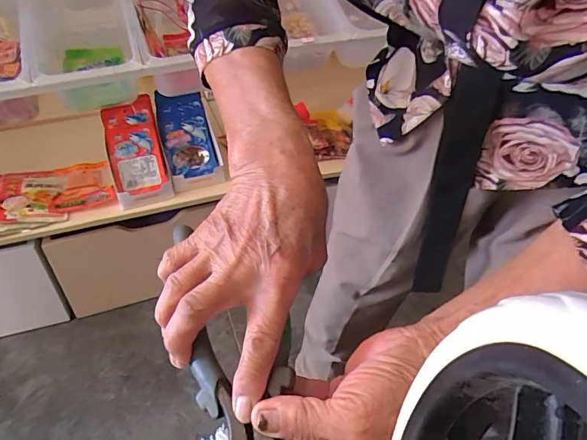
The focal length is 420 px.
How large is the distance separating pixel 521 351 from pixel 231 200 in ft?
0.619

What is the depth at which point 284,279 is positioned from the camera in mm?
240

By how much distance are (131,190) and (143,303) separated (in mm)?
365

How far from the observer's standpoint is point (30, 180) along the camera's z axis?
2.926 feet

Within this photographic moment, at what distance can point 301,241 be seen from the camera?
252mm

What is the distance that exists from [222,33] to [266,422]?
0.262 metres

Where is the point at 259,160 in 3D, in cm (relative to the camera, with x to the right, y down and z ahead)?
(-2.2, -3.8, 26.6)

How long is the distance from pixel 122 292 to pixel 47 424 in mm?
346

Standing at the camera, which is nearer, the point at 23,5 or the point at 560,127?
the point at 560,127

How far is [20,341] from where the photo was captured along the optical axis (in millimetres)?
962

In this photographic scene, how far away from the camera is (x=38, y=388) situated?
89.8cm

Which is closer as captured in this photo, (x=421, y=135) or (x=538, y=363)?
(x=538, y=363)

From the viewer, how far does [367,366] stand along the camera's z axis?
0.228 meters

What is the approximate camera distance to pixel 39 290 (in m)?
0.945

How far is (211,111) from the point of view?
4.064ft

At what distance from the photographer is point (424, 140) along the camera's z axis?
1.468ft

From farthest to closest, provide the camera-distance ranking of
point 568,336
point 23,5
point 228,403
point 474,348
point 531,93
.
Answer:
point 23,5 → point 531,93 → point 228,403 → point 474,348 → point 568,336

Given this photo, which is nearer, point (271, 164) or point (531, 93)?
point (271, 164)

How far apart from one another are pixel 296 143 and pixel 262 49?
85 millimetres

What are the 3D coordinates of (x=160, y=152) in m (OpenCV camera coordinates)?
(-0.309, -0.158, 0.951)

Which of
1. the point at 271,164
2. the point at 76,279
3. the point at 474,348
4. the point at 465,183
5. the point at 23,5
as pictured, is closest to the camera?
the point at 474,348

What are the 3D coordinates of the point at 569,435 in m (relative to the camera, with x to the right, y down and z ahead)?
(0.067, 0.053, 0.111)

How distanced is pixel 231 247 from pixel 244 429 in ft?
0.333
